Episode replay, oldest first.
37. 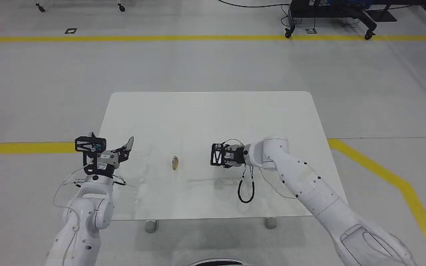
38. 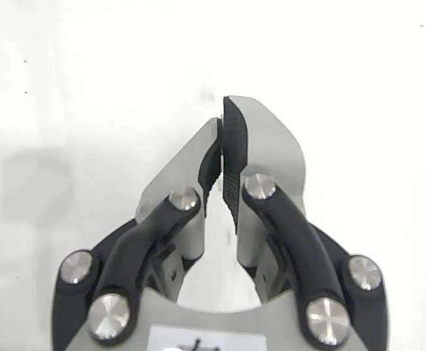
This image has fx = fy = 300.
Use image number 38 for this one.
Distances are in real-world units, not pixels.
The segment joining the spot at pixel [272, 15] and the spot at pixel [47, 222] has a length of 18.9 centimeters.
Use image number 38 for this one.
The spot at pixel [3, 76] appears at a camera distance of 15.2 centimeters.
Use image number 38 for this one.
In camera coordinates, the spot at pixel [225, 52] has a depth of 17.9 centimeters.
